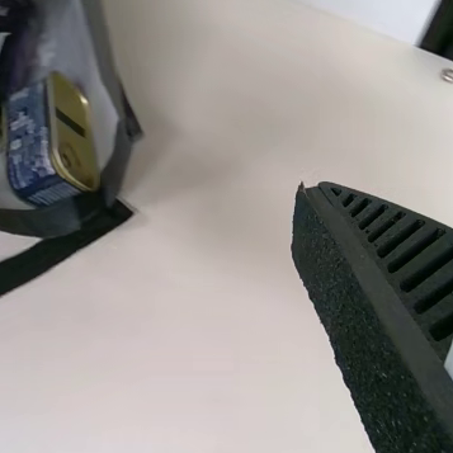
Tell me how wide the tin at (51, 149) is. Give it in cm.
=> 6.6
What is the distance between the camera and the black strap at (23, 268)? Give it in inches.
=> 14.7
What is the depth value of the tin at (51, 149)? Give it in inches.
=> 14.0
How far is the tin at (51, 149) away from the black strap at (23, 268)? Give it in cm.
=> 9.4
